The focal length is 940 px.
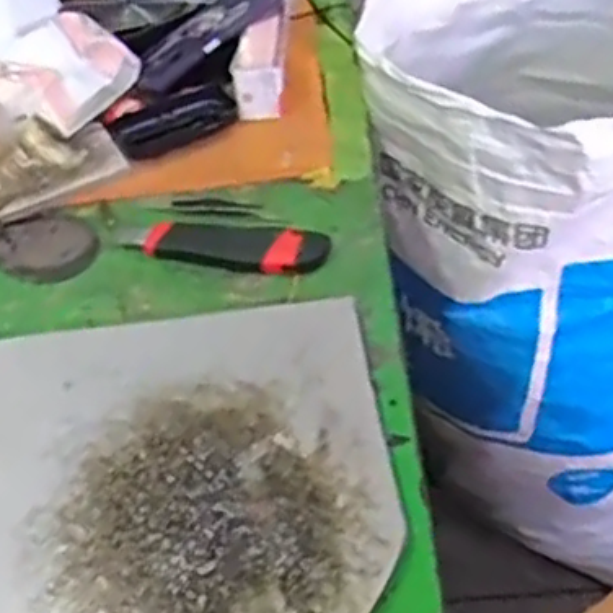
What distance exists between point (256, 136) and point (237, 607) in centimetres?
45.8

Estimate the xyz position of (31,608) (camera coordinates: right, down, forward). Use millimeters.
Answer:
(-144, 157, 511)

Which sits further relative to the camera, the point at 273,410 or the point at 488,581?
the point at 488,581

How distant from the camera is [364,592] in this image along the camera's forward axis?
1.660 ft

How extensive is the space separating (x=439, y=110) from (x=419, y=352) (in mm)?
331

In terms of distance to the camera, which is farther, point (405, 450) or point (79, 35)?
point (79, 35)

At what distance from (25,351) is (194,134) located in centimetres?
28.0

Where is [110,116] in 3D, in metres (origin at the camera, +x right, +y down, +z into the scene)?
(-0.182, -0.175, 0.856)

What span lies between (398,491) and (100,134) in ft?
1.473

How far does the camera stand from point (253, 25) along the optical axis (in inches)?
34.73

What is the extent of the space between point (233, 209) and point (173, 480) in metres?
0.260

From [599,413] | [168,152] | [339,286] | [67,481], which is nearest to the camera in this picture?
[67,481]

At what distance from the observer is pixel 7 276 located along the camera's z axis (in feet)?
2.397

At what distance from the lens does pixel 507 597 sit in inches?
51.67

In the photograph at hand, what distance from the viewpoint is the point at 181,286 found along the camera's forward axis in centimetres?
70.5

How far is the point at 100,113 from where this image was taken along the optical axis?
86.7cm

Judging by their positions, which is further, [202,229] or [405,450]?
[202,229]

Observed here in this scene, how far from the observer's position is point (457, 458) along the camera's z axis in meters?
1.152

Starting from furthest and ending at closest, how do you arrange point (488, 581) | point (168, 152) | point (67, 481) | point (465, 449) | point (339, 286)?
point (488, 581), point (465, 449), point (168, 152), point (339, 286), point (67, 481)

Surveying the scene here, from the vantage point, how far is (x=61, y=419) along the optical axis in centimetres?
61.1

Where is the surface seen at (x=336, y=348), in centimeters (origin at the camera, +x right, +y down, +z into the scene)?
(2.0, 2.7, 62.7)

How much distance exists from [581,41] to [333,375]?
0.599m

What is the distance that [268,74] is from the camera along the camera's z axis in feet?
2.702
